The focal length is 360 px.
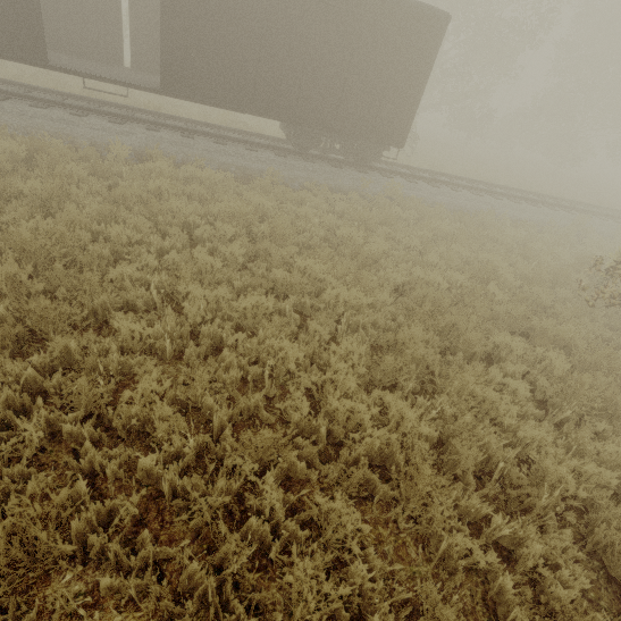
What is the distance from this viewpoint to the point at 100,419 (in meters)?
3.82

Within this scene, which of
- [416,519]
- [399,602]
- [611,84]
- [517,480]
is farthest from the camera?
[611,84]

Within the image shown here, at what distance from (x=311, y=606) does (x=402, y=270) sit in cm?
668

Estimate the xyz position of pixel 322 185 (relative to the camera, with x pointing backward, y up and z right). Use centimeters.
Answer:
(-1128, 382, 36)

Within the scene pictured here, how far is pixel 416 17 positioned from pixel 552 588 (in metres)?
13.2

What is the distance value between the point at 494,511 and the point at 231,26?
12.2m

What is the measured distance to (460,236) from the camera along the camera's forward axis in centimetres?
1022

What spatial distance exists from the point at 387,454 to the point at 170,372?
2.80m

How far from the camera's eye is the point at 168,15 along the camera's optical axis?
950 cm

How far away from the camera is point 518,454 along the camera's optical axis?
489 centimetres

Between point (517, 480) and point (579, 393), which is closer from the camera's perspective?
point (517, 480)

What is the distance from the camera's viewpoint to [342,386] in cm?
458

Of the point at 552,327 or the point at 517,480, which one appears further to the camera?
the point at 552,327

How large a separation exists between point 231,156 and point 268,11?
3829mm

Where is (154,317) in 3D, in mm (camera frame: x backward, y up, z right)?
(-4927, -100, -2144)

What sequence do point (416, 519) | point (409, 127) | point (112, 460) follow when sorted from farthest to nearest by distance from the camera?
point (409, 127) → point (416, 519) → point (112, 460)

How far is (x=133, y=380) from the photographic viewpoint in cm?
433

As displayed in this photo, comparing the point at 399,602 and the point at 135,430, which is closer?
the point at 399,602

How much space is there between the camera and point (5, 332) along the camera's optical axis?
3.80m

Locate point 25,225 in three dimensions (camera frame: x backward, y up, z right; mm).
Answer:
(-5544, 1316, -4431)

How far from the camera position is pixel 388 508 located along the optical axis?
3.82 m

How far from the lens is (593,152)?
96.3 ft

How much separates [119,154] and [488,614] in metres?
11.8
